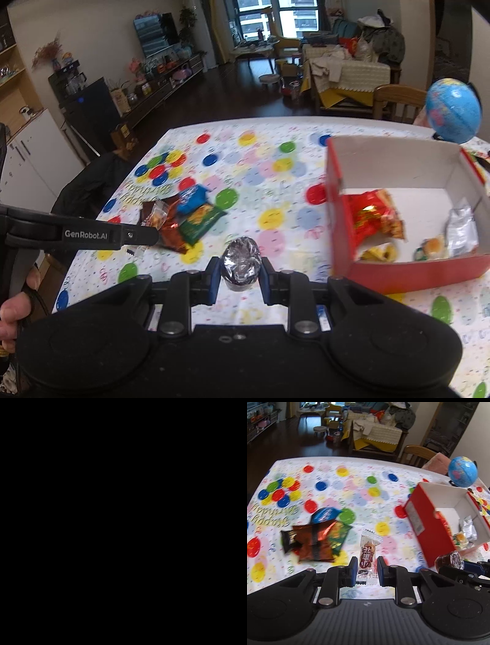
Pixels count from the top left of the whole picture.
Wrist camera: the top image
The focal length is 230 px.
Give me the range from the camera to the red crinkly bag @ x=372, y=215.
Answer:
The red crinkly bag @ x=372, y=215 sits about 0.27 meters away.
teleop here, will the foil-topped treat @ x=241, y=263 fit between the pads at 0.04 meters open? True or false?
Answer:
true
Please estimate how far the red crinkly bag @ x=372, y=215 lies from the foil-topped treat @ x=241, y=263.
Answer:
It comes to 0.23 meters.
